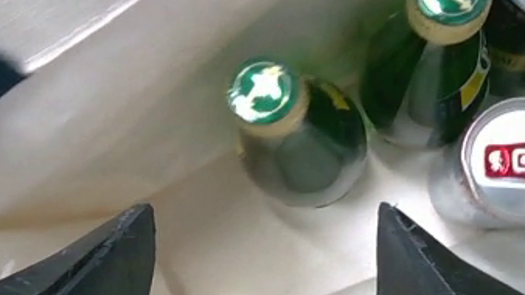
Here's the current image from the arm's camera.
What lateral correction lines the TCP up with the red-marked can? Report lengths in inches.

Right 3.9 inches.

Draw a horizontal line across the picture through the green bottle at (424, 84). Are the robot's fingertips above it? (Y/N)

N.

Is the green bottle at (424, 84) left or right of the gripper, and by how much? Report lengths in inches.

Right 2.6 inches.

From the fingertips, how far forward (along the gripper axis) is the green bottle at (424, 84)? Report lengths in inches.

4.3 inches.

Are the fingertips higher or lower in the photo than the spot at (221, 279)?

Higher.

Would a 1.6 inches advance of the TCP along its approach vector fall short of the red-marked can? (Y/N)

Y.

